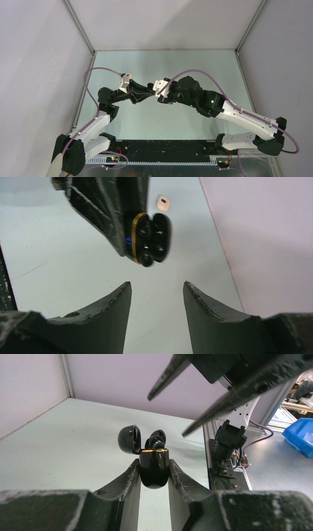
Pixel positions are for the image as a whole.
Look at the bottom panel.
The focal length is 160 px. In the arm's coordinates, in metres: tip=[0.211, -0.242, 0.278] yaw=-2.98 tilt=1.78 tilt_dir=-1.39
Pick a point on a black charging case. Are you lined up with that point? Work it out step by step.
Black charging case: pixel (154, 468)
Spot straight below the gripper: (155, 462)
Gap right in the image ≈ -0.003 m
Gap up in the image ≈ -0.030 m
Image right, in the arm's axes = (cos(yaw), sin(yaw)) = (cos(-2.98), sin(-2.98)) = (-0.987, -0.161)
Image up, in the arm's axes = (-sin(yaw), cos(yaw)) = (0.161, -0.987)
Move = gap right × image right + gap up × image up = -0.003 × (-0.987, -0.161) + (-0.030) × (0.161, -0.987) = (-0.002, 0.030) m
New position = tip + move = (0.211, -0.242) + (-0.002, 0.030) = (0.209, -0.212) m
Length of the move = √((-0.002)² + 0.030²) = 0.030 m
Lined up (within 0.02 m)? 0.030 ≥ 0.02, so no
